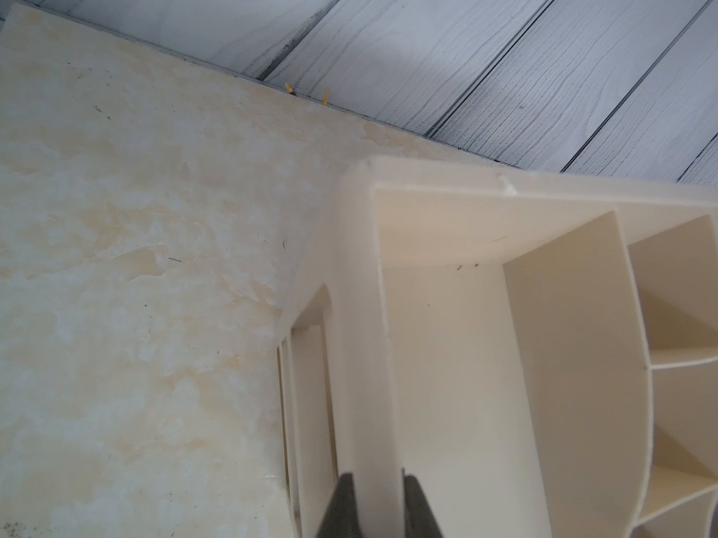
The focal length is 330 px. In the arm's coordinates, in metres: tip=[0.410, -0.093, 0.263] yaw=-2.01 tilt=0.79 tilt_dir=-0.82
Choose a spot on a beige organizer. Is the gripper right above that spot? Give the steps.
Beige organizer: pixel (505, 353)
Where the gripper would land: (369, 483)
Error right in the picture: about 0.099 m
Error up in the picture: about 0.043 m
Picture right, in the arm's axes = (cos(yaw), sin(yaw)) = (cos(-2.01), sin(-2.01)) = (-0.425, -0.905)
Picture up, in the arm's axes = (-sin(yaw), cos(yaw)) = (0.905, -0.425)
Move = error right * picture right + error up * picture up = 0.099 * (-0.425, -0.905) + 0.043 * (0.905, -0.425) = (-0.003, -0.108) m
Goal = tip + move = (0.410, -0.093) + (-0.003, -0.108) = (0.407, -0.201) m
Length of the move = sqrt((-0.003)^2 + (-0.108)^2) = 0.108 m
Lined up (within 0.02 m)? 0.108 >= 0.02, so no
